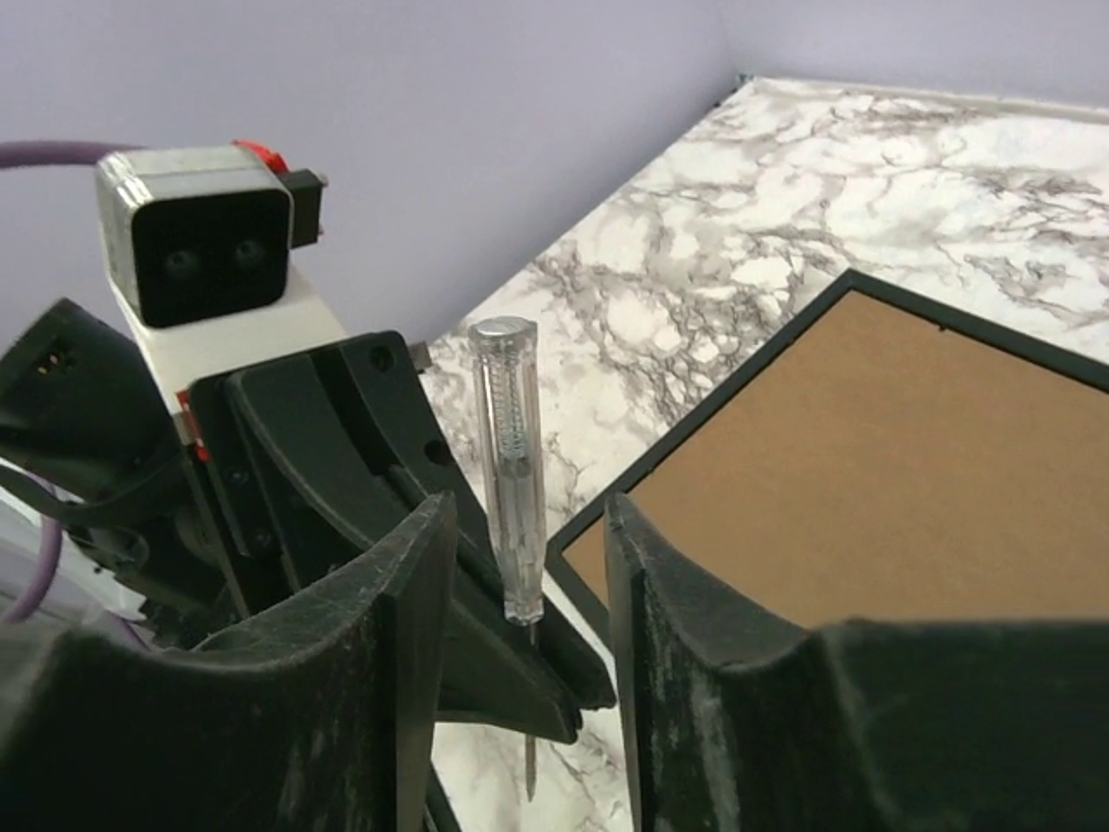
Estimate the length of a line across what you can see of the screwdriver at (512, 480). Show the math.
Actual size ≈ 1.1 cm
Edges: (486, 482), (543, 479)
Size in pixels = √((543 − 486)² + (482 − 479)²) = 57 px
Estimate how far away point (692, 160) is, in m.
0.77
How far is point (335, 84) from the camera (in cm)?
65.0
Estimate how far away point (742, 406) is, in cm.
51.3
